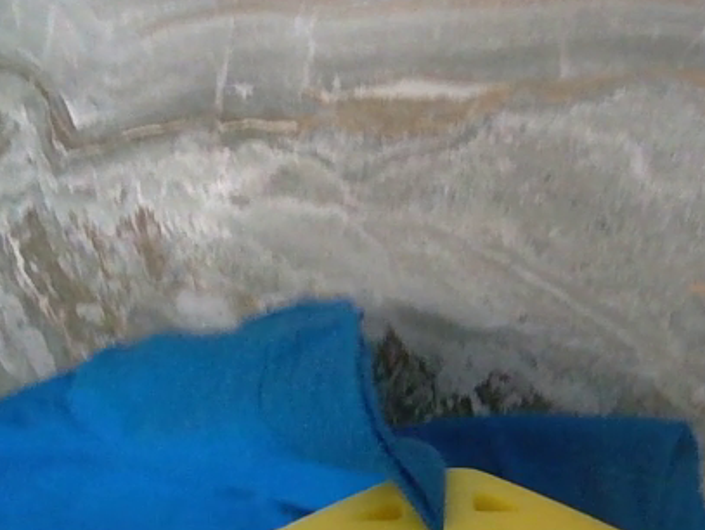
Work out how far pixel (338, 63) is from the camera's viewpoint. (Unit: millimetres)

Approximately 248 millimetres

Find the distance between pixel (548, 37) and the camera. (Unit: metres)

Approximately 0.211 metres

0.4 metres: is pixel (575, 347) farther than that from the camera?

No

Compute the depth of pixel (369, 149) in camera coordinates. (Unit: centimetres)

Approximately 23.9 centimetres

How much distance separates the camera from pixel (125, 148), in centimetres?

Approximately 29.5 centimetres

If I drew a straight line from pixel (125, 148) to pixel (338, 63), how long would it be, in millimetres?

Approximately 104 millimetres

